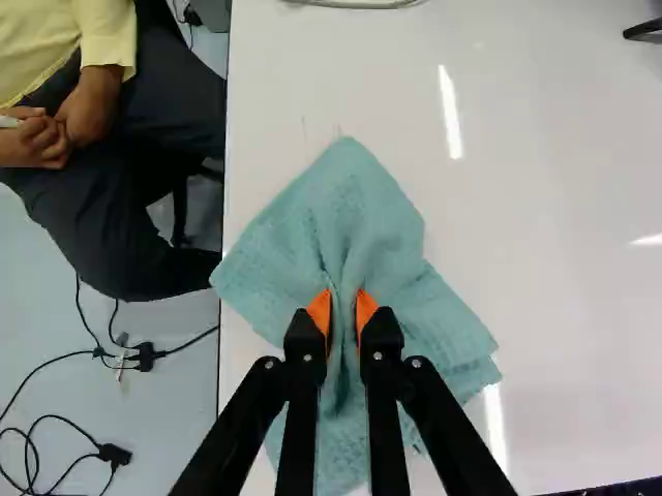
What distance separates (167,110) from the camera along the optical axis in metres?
0.474

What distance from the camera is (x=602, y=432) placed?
0.591 ft

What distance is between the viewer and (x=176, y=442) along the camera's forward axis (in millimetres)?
923

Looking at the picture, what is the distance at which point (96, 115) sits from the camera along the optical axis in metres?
0.444

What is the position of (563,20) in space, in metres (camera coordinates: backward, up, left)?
(-0.262, 0.265, -0.249)

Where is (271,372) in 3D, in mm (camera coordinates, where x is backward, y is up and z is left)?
(-120, -56, 33)

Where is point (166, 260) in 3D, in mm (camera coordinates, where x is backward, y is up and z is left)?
(-519, -8, 367)

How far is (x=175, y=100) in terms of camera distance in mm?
470

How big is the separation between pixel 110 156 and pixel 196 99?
0.214m

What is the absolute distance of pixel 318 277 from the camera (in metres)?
0.183

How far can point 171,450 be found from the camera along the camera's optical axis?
92.0 cm

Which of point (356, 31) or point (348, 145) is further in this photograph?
point (356, 31)

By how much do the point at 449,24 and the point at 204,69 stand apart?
470 mm

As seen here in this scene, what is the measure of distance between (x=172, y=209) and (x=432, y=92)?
1.184 m

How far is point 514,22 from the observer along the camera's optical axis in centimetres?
26.4

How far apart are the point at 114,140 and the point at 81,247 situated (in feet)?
0.764

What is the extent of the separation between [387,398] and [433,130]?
24.0 centimetres

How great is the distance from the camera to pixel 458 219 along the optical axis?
222 mm

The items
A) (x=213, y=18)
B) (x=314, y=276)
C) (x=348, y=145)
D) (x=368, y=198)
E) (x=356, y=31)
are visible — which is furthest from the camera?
(x=213, y=18)

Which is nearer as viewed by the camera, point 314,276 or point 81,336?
point 314,276

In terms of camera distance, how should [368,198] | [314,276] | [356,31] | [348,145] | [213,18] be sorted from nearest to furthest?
[314,276]
[368,198]
[348,145]
[356,31]
[213,18]

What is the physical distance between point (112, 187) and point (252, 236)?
477 millimetres
